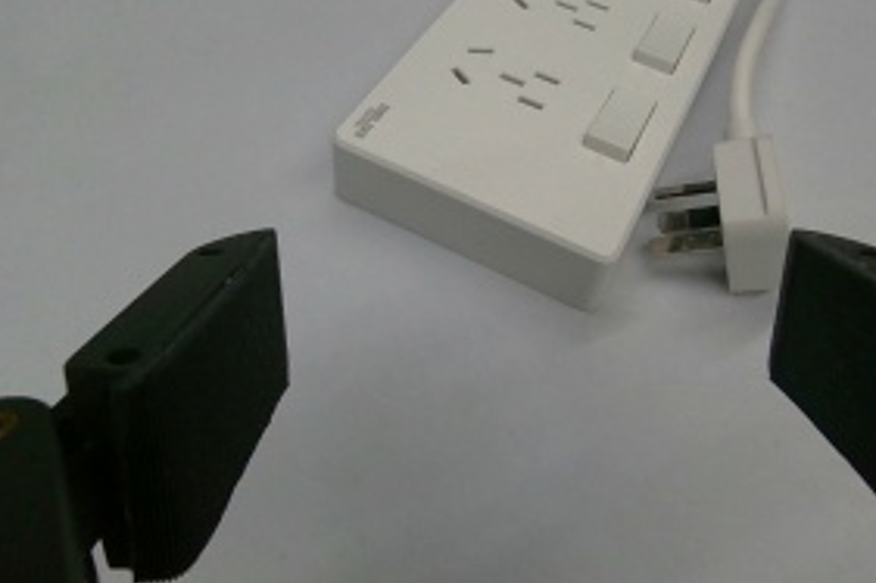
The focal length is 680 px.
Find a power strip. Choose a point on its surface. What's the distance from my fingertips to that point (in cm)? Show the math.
Where the fingertips would meet: pixel (544, 310), depth: about 11.4 cm
Power strip: pixel (503, 148), depth: about 19.1 cm
Forward = object depth - fingertip depth = 19.1 - 11.4 = 7.7 cm
Right of the fingertips: about -0.5 cm
Down from the fingertips: about -4.1 cm
Total distance = sqrt(forward^2 + right^2 + down^2) = sqrt(7.7^2 + (-0.5)^2 + (-4.1)^2) = 8.7 cm
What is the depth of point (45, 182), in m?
0.200
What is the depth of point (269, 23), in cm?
24.9
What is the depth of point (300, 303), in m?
0.185
